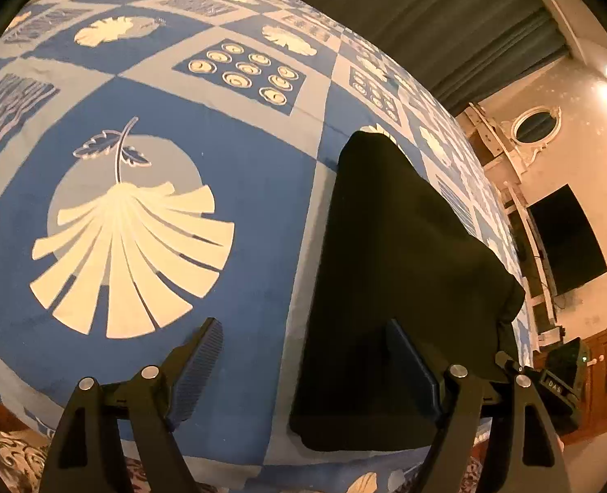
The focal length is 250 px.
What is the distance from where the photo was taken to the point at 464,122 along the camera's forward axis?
2273 millimetres

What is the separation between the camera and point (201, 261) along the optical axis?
0.135 metres

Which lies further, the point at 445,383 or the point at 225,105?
the point at 225,105

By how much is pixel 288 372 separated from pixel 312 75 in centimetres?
40.7

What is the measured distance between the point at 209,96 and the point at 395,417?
290 mm

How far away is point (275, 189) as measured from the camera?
18.8cm

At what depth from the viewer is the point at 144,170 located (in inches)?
5.35

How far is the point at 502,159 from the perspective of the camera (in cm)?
170.1

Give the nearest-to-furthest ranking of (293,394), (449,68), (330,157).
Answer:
1. (293,394)
2. (330,157)
3. (449,68)

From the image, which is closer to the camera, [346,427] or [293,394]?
[346,427]

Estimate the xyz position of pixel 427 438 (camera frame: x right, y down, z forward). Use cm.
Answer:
(8.0, 12.2, 11.0)

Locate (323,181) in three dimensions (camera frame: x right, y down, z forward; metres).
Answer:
(0.018, -0.059, 0.223)

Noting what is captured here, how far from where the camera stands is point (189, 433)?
91 mm

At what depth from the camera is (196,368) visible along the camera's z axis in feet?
0.258

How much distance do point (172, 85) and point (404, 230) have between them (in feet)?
0.793

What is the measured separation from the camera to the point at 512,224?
161.3cm

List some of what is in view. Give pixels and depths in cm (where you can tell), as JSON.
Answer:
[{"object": "wooden door", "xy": [605, 381]}, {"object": "blue patterned bedspread", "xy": [242, 209], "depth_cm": 16.5}, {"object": "wall TV", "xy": [564, 242]}, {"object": "black pants", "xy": [392, 267], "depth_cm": 14.6}]

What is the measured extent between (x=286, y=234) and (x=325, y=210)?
49mm
